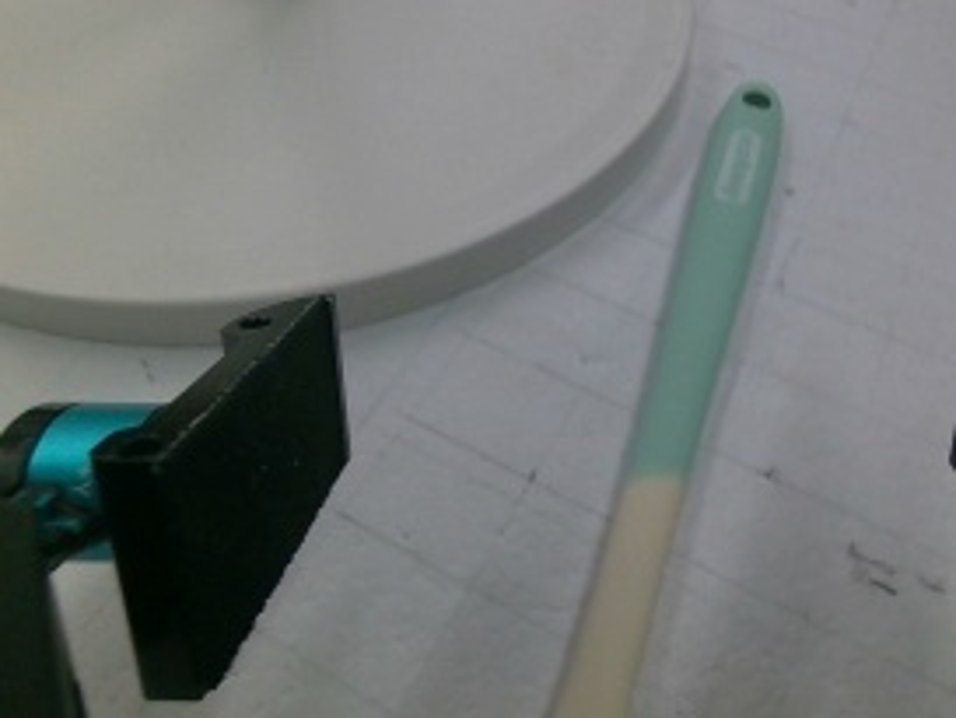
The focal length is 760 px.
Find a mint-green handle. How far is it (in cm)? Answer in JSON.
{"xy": [740, 155], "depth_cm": 16.9}
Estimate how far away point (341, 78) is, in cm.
16.6
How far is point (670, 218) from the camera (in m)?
0.164
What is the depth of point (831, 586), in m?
0.119
